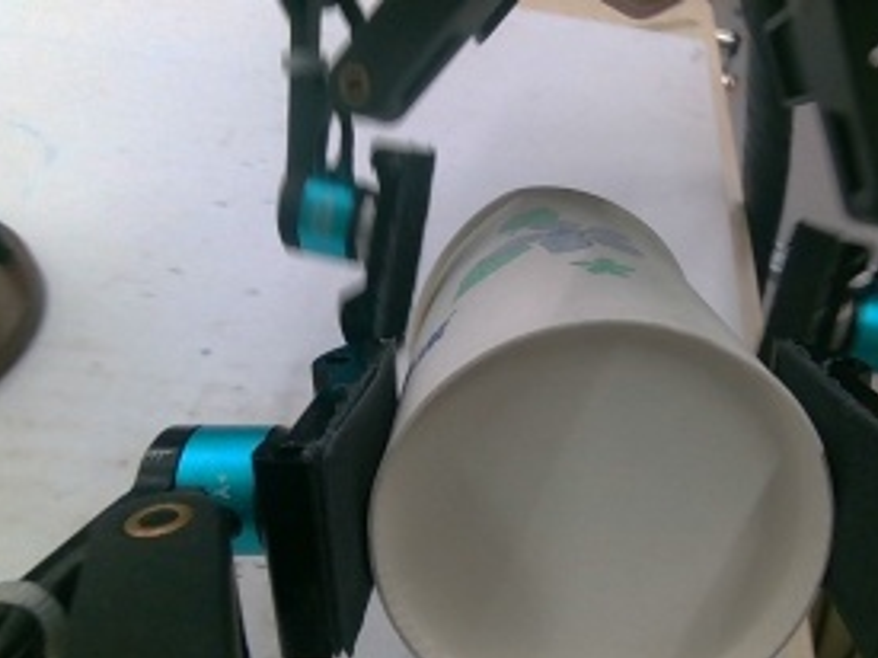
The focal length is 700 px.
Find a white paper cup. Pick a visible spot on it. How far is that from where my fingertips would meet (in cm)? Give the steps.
Where the fingertips would meet: at (579, 428), depth ~ 11.4 cm
White paper cup: at (601, 512), depth ~ 8.0 cm
Forward = object depth - fingertip depth = 8.0 - 11.4 = -3.4 cm
Right of the fingertips ~ 0.0 cm
Down from the fingertips ~ 0.7 cm
Straight-line distance = sqrt(forward**2 + right**2 + down**2) = sqrt((-3.4)**2 + 0.0**2 + 0.7**2) = 3.5 cm
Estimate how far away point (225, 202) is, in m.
0.294
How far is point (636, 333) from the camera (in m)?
0.074
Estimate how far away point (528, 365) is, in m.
0.075
